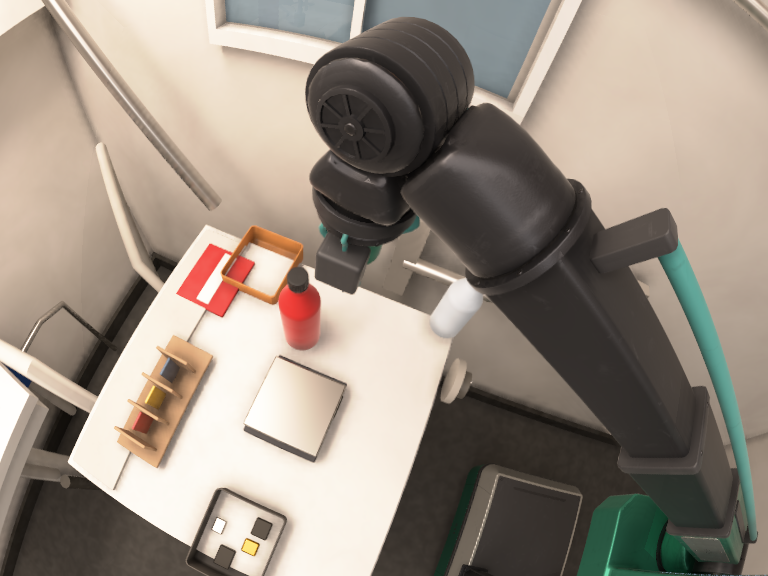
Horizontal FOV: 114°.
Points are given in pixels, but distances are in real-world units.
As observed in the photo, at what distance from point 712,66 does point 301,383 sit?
2.778 feet

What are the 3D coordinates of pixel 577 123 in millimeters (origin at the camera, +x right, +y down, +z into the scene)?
(313, -266, 531)

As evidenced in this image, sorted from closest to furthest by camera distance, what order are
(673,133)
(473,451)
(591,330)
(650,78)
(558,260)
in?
1. (558,260)
2. (591,330)
3. (650,78)
4. (673,133)
5. (473,451)

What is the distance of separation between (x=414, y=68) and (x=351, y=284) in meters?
0.15

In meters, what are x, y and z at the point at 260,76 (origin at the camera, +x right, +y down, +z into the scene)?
(-0.246, -0.421, 0.661)

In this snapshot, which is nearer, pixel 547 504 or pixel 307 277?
pixel 307 277

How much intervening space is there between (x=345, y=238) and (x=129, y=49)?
0.92 m

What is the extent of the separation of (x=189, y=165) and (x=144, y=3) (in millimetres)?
401

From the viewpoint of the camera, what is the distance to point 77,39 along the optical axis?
1.393 feet

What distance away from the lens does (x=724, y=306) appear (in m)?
0.68

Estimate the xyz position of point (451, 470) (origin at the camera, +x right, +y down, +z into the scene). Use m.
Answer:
(0.279, 0.754, 1.455)

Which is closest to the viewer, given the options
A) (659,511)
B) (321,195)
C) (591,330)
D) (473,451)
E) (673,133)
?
(591,330)

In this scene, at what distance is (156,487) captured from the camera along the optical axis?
54.5 centimetres

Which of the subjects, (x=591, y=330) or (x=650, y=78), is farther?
(x=650, y=78)

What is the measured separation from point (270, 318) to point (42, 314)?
1.06m

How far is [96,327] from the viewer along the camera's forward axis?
1370 millimetres

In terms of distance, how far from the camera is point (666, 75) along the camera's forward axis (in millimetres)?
395

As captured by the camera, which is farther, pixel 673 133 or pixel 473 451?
pixel 473 451

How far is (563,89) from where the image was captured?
1.620ft

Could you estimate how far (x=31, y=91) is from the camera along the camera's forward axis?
2.172 feet

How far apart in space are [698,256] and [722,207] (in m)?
0.14

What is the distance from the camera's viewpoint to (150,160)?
1.02m

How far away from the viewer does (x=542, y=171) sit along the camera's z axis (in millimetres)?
159
